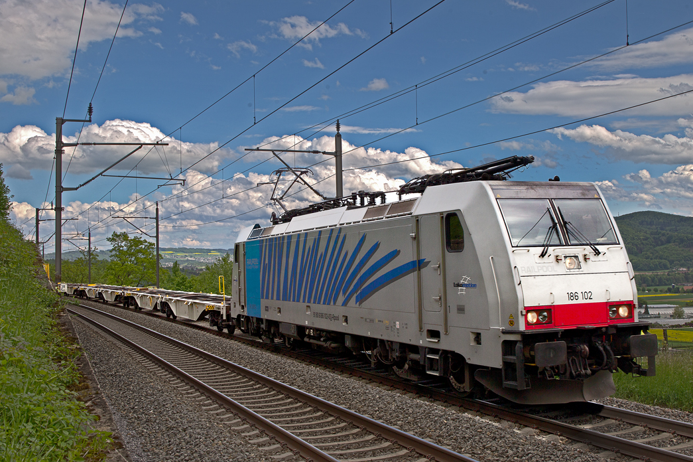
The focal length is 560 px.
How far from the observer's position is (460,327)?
8504 millimetres

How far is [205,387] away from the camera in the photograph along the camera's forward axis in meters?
10.7

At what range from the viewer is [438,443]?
6.96 metres

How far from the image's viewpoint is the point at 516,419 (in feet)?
25.4

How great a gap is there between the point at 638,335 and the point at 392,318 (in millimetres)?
4202

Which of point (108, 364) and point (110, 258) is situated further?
point (110, 258)

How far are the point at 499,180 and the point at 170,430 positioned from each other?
19.9ft

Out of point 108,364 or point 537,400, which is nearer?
point 537,400

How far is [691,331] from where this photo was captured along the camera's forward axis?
17.0m

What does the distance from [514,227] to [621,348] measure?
2.27 meters

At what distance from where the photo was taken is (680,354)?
10833 mm

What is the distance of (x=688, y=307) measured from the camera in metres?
19.8

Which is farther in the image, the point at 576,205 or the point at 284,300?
the point at 284,300

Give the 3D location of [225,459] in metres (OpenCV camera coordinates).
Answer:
(-1.42, 2.67, 6.60)

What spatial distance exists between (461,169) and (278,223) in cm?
864

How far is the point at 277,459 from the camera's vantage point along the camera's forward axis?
22.0 ft

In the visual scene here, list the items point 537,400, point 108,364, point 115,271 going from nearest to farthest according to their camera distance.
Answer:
1. point 537,400
2. point 108,364
3. point 115,271

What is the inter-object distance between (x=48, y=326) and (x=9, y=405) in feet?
22.7

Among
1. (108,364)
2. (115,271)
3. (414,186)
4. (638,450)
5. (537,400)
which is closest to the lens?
(638,450)

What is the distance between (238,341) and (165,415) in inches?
403

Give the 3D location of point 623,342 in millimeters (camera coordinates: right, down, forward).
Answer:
(3915, 1582, 7890)

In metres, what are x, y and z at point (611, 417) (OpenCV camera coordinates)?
(3.65, 2.56, 7.66)

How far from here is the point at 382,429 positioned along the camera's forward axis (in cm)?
736
